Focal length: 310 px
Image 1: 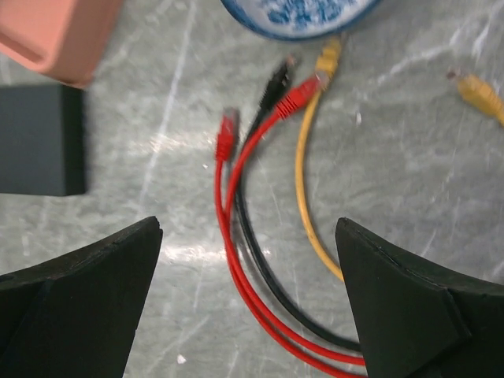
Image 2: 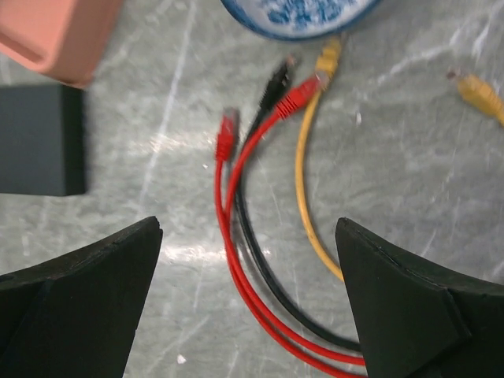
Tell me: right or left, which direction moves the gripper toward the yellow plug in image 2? right
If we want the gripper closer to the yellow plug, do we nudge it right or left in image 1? right
